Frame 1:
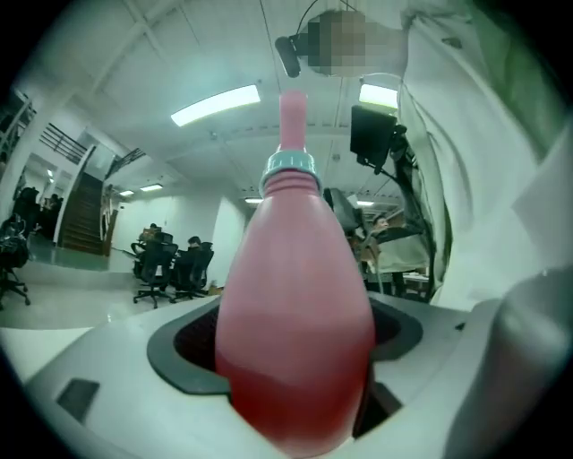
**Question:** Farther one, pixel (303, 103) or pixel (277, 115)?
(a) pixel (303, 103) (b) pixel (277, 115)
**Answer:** (b)

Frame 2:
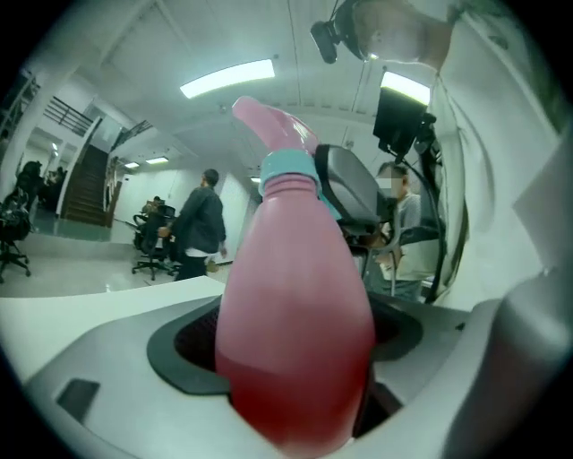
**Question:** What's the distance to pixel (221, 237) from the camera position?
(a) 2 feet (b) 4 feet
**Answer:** (b)

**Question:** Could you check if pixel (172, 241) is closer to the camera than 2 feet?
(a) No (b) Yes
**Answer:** (a)

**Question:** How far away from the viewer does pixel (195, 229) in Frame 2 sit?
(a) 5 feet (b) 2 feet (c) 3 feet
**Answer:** (c)

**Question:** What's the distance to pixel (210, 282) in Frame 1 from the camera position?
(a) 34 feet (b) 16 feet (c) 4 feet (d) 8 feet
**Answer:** (d)

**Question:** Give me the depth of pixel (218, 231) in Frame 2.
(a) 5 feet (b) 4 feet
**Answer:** (b)

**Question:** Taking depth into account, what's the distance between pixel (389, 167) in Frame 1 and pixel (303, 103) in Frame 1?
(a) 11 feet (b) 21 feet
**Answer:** (a)

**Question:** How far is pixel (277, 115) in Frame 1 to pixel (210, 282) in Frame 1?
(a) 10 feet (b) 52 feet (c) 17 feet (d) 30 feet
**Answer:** (a)

